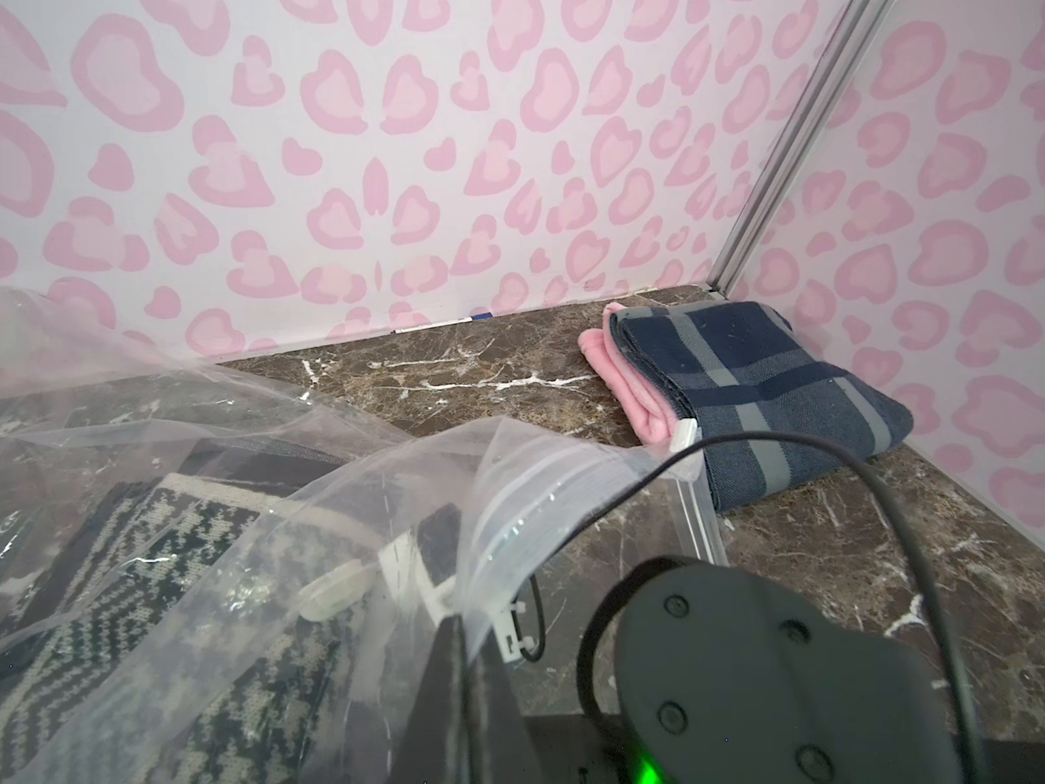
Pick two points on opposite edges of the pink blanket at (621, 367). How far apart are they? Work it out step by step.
Real span ≈ 14.8 cm
Edge pixels: (602, 327), (657, 442)
Apparent span = √((657 − 602)² + (442 − 327)²) = 127 px
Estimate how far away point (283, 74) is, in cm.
38.1
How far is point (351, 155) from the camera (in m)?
0.439
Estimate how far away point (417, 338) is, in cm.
54.9
